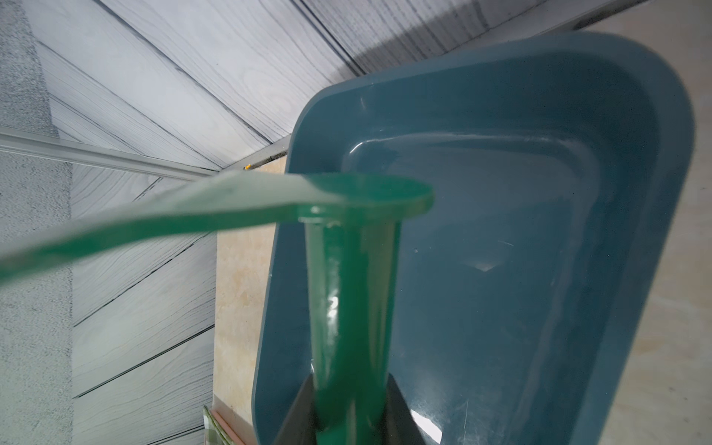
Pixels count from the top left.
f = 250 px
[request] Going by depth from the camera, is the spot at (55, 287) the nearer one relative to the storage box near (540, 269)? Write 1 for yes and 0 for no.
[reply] 0
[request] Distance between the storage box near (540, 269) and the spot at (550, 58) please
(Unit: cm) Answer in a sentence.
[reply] In the real scene, the storage box near (540, 269) and the spot at (550, 58) are separated by 11.0cm, point to point.
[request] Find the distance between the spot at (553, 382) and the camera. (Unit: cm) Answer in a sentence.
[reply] The estimated depth of the spot at (553, 382) from the camera is 15.5cm.
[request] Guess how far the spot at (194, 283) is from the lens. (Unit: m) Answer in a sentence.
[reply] In this image, the depth of the spot at (194, 283) is roughly 0.597m.
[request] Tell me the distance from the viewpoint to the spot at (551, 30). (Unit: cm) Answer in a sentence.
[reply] Relative to the camera, the spot at (551, 30) sits at a depth of 17.3cm.
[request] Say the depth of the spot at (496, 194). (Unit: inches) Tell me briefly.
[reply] From the lens, the spot at (496, 194) is about 7.0in away.
